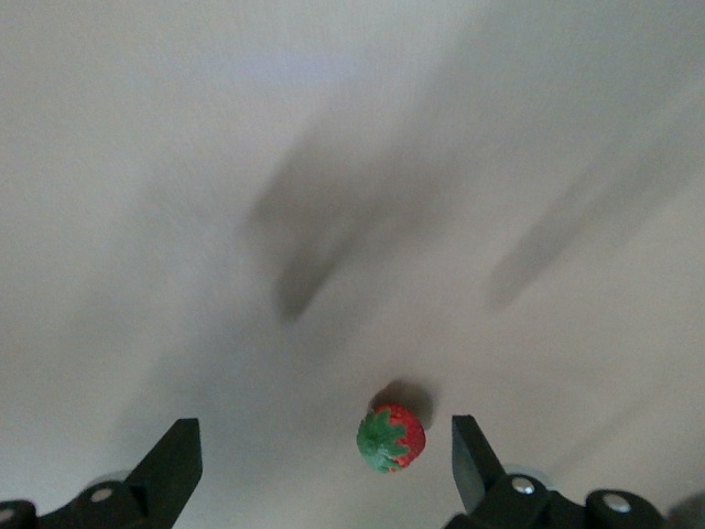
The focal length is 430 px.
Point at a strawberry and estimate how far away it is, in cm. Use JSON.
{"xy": [390, 434], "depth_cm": 20.4}
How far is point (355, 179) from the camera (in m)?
0.172
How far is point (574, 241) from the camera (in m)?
0.186
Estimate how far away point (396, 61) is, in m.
0.154
